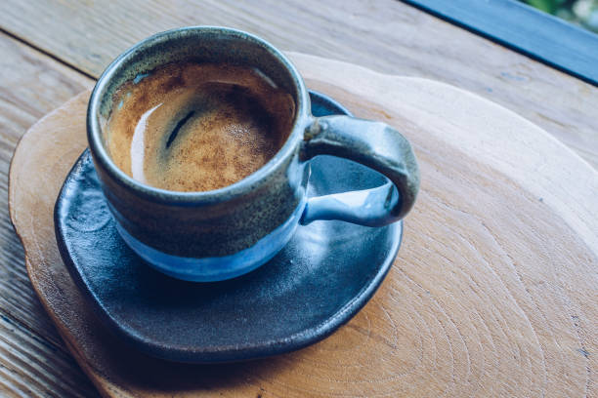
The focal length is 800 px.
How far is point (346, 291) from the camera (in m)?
0.275
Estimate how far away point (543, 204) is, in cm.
31.9
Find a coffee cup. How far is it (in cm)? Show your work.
Location: (266, 164)
Endpoints: (87, 126), (415, 193)
Size in pixels = √((415 - 87)² + (193 - 126)²) = 335 px
Physical size ≈ 11.0 cm
Depth = focal length · physical size / size in pixels = 800 · 11.0 / 335 = 26.3 cm
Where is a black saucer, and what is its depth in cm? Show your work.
Location: (234, 303)
Endpoints: (75, 280), (392, 262)
Size in pixels = √((392 - 75)² + (280 - 262)²) = 318 px
Physical size ≈ 11.0 cm
Depth = focal length · physical size / size in pixels = 800 · 11.0 / 318 = 27.7 cm
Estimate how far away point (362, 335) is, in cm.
28.7
